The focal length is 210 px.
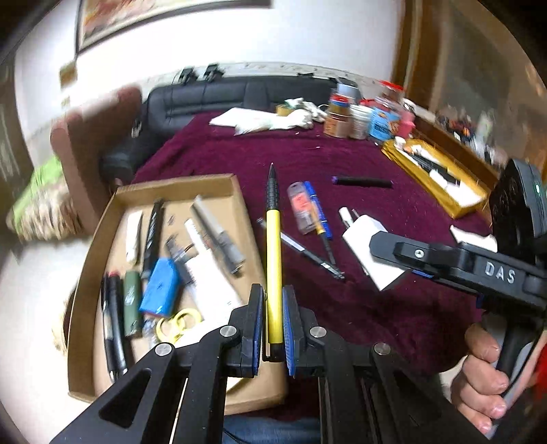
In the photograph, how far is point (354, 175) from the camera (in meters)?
0.43

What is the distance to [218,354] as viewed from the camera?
0.06 m

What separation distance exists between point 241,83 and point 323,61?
2.520 feet

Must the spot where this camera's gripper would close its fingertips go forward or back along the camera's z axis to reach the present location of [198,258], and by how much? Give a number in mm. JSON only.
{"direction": "forward", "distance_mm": 85}

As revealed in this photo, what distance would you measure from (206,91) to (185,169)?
1.31 m

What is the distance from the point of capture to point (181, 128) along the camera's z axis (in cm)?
133.0

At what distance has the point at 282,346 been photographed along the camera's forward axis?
9.4cm

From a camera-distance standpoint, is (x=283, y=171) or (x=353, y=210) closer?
(x=353, y=210)

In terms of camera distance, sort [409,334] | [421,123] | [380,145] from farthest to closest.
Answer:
[421,123] > [380,145] > [409,334]

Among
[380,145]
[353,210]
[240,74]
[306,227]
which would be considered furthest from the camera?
[240,74]

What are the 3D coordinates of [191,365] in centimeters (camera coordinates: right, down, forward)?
(-2.8, 4.6, 6.1)

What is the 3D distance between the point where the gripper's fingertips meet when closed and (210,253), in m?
0.11

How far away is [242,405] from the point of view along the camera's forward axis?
0.443 ft

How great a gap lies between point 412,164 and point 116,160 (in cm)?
149.5

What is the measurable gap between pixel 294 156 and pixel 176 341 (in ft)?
1.45

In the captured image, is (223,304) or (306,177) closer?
(223,304)

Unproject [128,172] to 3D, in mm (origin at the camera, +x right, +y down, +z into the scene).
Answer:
(-891, -398, 1059)

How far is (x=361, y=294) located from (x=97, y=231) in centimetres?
35.6

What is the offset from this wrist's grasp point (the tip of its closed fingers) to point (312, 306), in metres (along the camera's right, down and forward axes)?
(0.046, 0.042, 0.086)

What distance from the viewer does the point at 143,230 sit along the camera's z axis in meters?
0.27

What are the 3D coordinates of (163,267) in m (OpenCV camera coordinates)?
(-0.117, 0.035, 0.206)

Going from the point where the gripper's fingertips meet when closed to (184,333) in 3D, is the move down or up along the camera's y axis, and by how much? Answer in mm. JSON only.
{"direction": "down", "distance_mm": 57}

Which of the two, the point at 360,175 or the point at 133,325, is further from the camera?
the point at 360,175

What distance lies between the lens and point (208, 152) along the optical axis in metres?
0.47

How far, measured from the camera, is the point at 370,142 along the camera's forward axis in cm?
60.2

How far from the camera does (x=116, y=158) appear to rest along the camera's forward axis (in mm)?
1003

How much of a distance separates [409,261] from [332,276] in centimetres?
13.7
